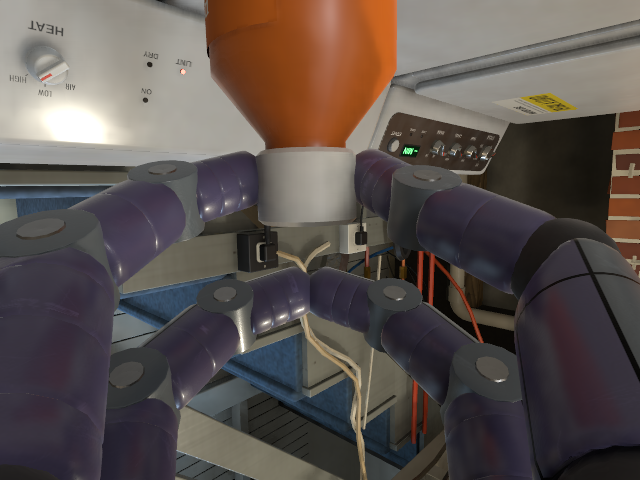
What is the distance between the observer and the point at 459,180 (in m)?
0.11

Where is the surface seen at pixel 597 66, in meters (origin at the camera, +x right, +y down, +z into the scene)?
(0.443, -0.277, 0.649)

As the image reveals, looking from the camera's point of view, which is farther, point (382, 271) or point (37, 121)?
point (382, 271)

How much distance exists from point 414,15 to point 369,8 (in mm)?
450

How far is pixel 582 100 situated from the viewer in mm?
913

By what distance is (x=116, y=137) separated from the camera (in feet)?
1.56

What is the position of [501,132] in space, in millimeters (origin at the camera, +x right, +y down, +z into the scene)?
(572, -339, 1281)

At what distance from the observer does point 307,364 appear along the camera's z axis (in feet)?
3.77

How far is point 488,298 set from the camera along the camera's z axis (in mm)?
2226

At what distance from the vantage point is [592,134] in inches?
71.88

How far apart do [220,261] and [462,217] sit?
0.82m

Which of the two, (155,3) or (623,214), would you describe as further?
(623,214)

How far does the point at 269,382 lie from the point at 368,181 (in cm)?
119.4

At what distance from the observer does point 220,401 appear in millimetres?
1959

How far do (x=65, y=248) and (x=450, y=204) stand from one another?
8.6 cm

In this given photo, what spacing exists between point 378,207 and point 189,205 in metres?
0.06

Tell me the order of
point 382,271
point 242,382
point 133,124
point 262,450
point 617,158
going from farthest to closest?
point 382,271 → point 242,382 → point 617,158 → point 262,450 → point 133,124

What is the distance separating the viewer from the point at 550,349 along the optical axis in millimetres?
61

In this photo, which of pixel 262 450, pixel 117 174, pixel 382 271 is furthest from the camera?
pixel 382 271

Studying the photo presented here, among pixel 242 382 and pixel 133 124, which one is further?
pixel 242 382

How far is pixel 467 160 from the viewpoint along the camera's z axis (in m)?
1.21

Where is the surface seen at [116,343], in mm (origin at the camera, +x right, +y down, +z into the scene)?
(-815, 415, 1628)
